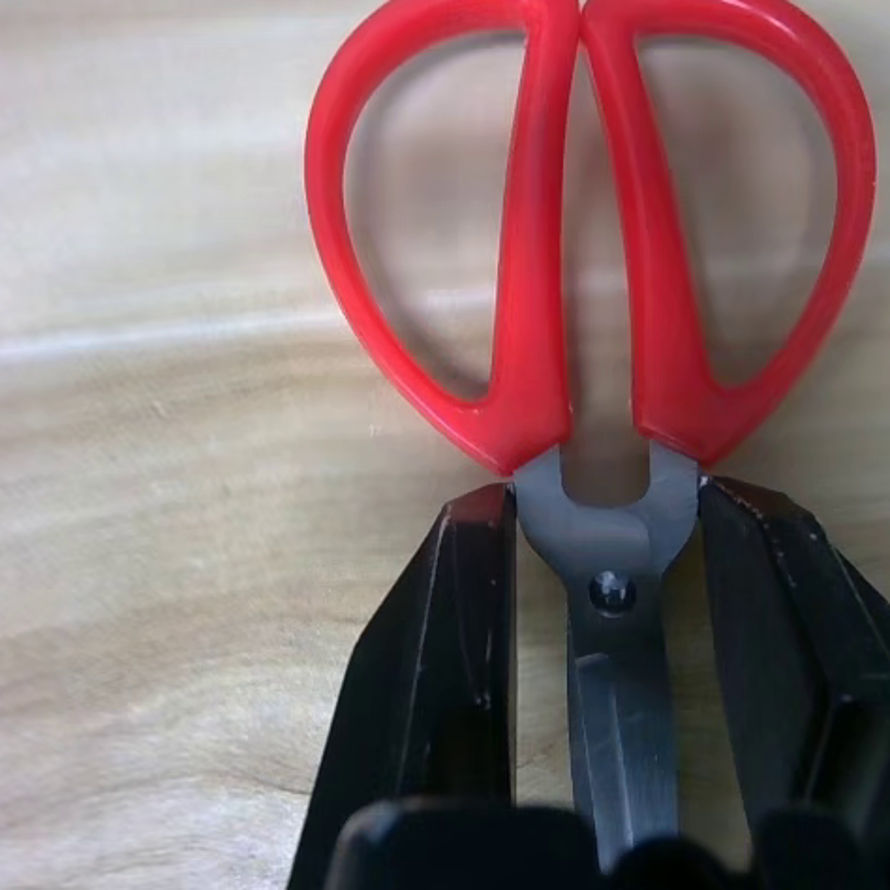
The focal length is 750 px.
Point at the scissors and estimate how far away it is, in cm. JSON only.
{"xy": [613, 556], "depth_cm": 9.9}
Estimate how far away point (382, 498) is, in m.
0.12
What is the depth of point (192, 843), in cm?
10.3
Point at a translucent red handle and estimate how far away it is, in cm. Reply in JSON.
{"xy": [684, 410], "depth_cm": 10.6}
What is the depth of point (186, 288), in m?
0.13
